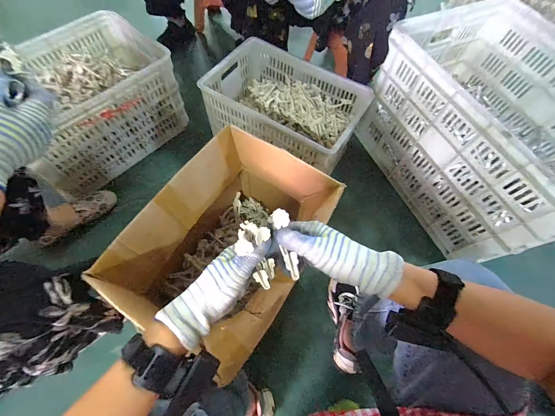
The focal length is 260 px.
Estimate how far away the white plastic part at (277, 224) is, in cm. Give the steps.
Endpoints: (278, 208), (294, 280)
Physical size ≈ 9.3 cm
Size in pixels = √((294 − 278)² + (280 − 208)²) = 74 px
Depth = focal length × physical size ÷ size in pixels = 260 × 9.3 ÷ 74 = 32.7 cm
